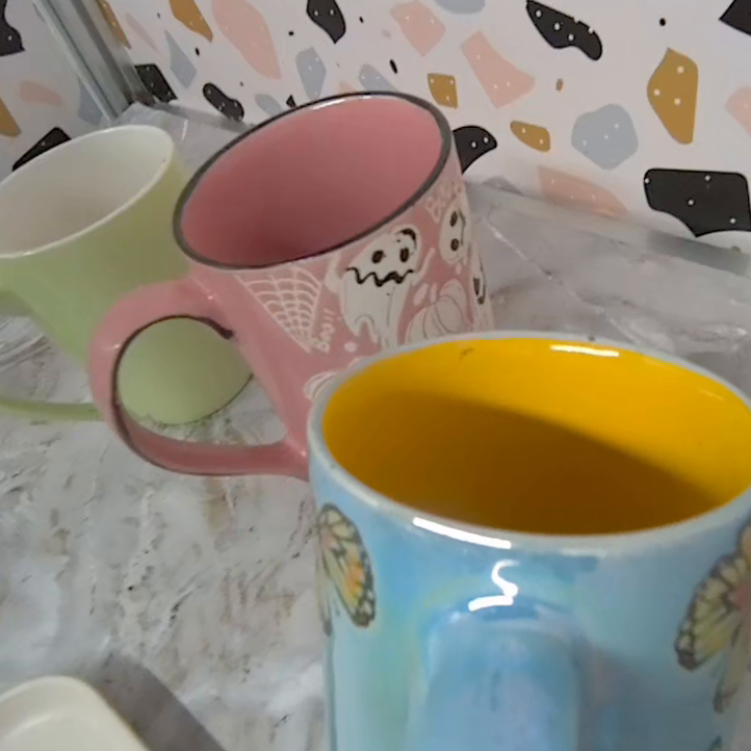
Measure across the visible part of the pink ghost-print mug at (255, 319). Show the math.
Physical size ≈ 12.2 cm
Edges: (116, 434), (455, 156)
Size in the image = √((455 − 116)² + (434 − 156)²) = 438 px
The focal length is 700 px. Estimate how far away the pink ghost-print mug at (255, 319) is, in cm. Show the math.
Distance = focal length × physical size ÷ size in the image = 700 × 12.2 ÷ 438 = 19.5 cm
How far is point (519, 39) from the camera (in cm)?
35.9
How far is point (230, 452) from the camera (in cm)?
23.5
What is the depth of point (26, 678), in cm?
25.8
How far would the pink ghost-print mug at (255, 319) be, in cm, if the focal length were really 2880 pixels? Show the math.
Distance = focal length × physical size ÷ size in the image = 2880 × 12.2 ÷ 438 = 80.2 cm
